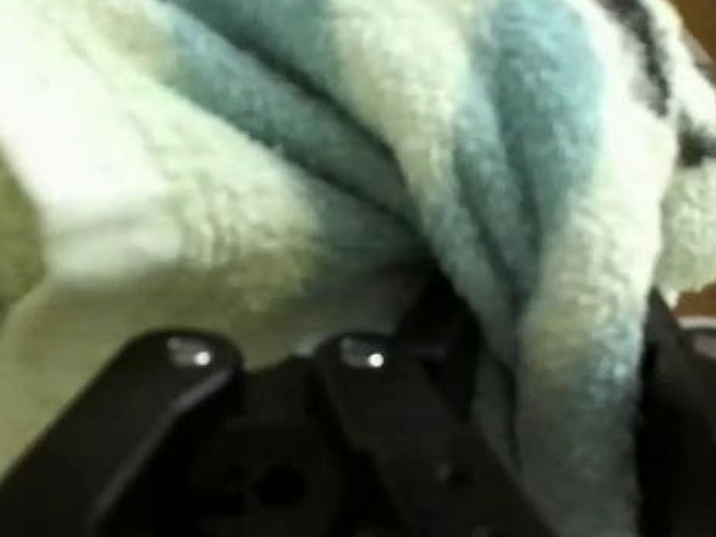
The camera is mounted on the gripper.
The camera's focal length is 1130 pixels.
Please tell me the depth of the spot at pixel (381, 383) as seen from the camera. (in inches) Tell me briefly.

The camera sees the spot at pixel (381, 383) at a depth of 4.7 inches.

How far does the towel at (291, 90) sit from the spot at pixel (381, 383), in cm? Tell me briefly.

The spot at pixel (381, 383) and the towel at (291, 90) are 4.8 centimetres apart.

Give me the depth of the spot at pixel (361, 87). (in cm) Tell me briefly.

In camera coordinates, the spot at pixel (361, 87) has a depth of 14.4 centimetres.

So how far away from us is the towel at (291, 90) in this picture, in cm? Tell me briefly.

Measured from the camera, the towel at (291, 90) is 15.0 centimetres away.

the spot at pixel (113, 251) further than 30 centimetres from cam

no

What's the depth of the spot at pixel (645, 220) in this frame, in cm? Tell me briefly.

The camera sees the spot at pixel (645, 220) at a depth of 13.7 centimetres.

